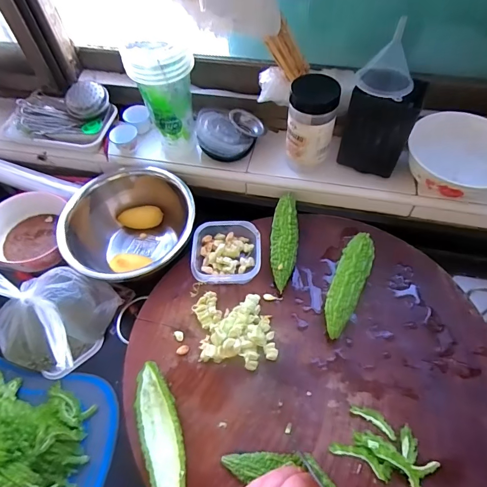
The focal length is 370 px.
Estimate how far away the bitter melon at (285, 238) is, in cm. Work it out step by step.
Edge pixels: (282, 195), (281, 293)
Physical span ≈ 13.6 cm
Apparent span = √((282 − 281)² + (293 − 195)²) = 98 px
Depth = focal length × physical span ÷ apparent span = 370 × 13.6 ÷ 98 = 51.3 cm
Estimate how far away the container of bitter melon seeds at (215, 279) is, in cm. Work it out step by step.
Edge pixels: (191, 252), (261, 252)
Physical span ≈ 9.8 cm
Apparent span = 261 − 191 = 70 px
Depth = focal length × physical span ÷ apparent span = 370 × 9.8 ÷ 70 = 51.8 cm
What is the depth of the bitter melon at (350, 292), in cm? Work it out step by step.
Edge pixels: (369, 234), (328, 336)
Physical span ≈ 14.0 cm
Apparent span = √((369 − 328)² + (336 − 234)²) = 110 px
Depth = focal length × physical span ÷ apparent span = 370 × 14.0 ÷ 110 = 47.1 cm
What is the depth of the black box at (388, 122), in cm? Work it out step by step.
Edge pixels: (414, 78), (386, 177)
Physical span ≈ 13.9 cm
Apparent span = √((414 − 386)² + (177 − 78)²) = 103 px
Depth = focal length × physical span ÷ apparent span = 370 × 13.9 ÷ 103 = 49.9 cm
